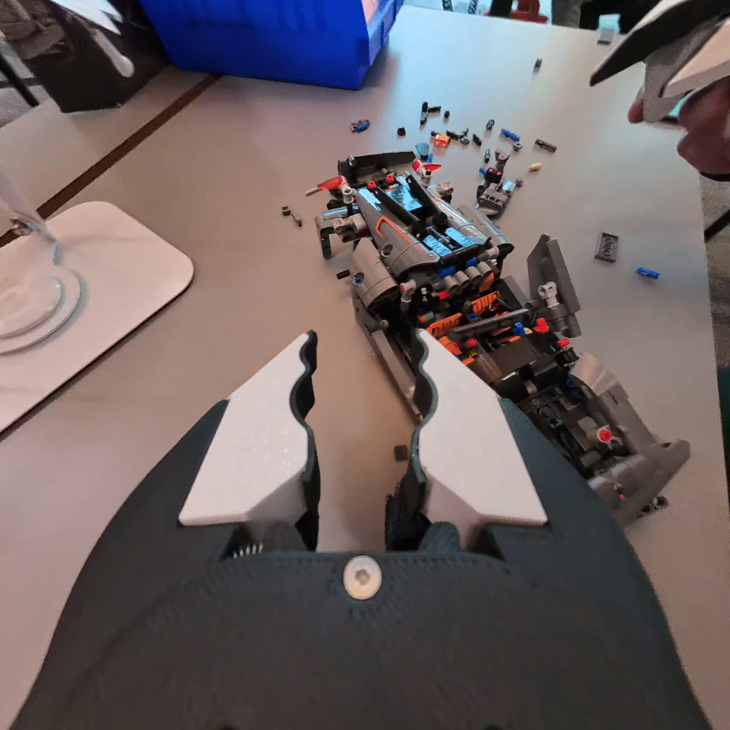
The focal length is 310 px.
depth from camera for the point at 628,9
(A) 80.7 centimetres
(B) 120.7 centimetres

B

Find out if the point at 76,457 is farther than 10 centimetres from the camera
(A) No
(B) Yes

B

How much distance separates the camera from the point at 716,553?
(A) 17.1 centimetres
(B) 33.7 centimetres
(C) 8.6 centimetres
(D) 66.7 centimetres

A

Please tell me whether the point at 702,143 or the point at 254,389 is farther from the camera.
(A) the point at 254,389
(B) the point at 702,143

B

Depth reading at the point at 48,637?
(A) 15.7 centimetres
(B) 136.5 centimetres
(C) 66.4 centimetres
(D) 32.3 centimetres

A

Checking: how far is the point at 388,494 from my camera right now?
(A) 7.3 centimetres
(B) 11.6 centimetres
(C) 18.6 centimetres

C

